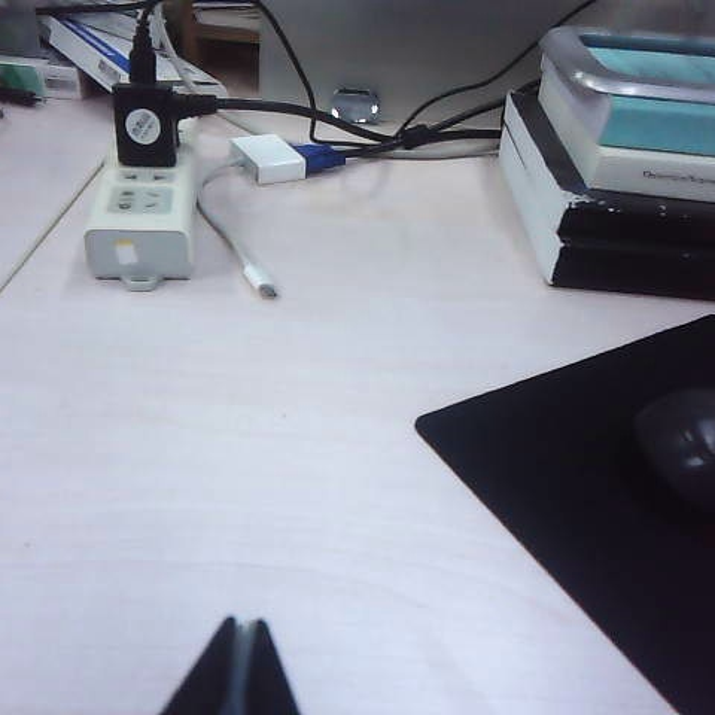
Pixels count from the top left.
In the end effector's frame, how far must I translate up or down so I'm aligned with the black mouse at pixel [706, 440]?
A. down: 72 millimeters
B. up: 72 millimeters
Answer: A.
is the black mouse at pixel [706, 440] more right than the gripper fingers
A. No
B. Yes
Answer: B.
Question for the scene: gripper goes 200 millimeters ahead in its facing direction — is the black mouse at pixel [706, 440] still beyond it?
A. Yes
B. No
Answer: B.
